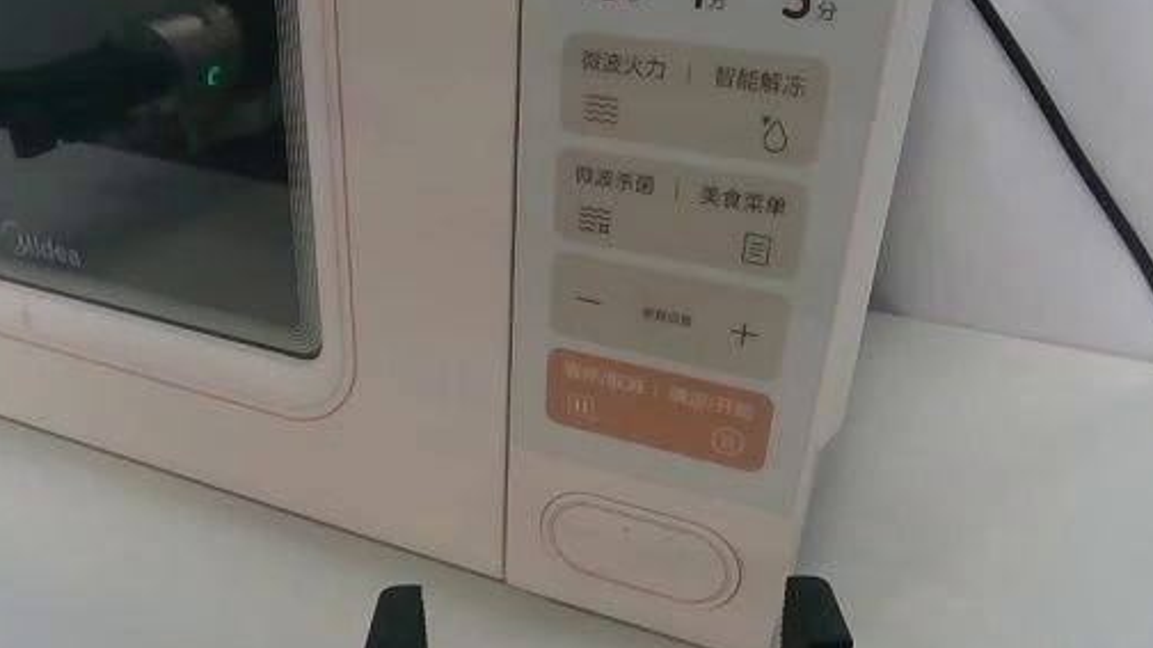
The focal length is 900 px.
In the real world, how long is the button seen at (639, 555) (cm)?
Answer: 5.6
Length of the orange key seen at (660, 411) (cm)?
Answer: 5.8
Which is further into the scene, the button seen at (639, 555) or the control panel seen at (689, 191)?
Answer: button
